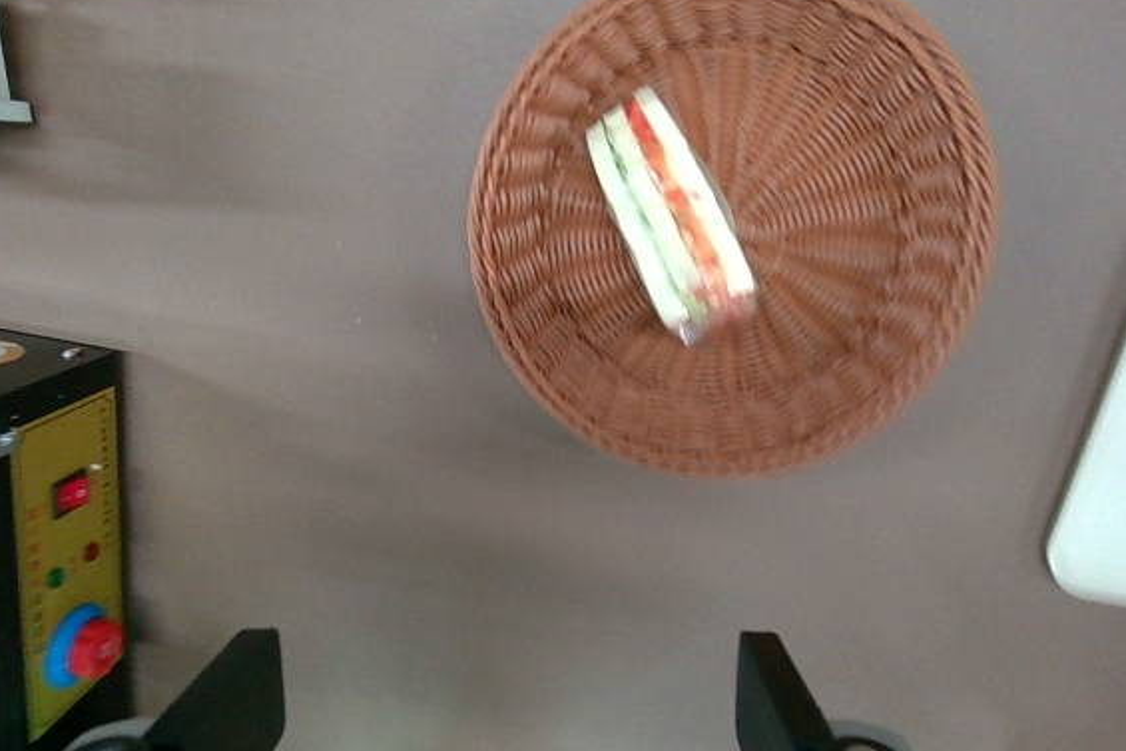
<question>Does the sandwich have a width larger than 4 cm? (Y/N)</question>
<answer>Y</answer>
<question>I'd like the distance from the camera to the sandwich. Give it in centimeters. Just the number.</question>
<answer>39.4</answer>
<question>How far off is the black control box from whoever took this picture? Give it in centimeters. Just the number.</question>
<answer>48.0</answer>
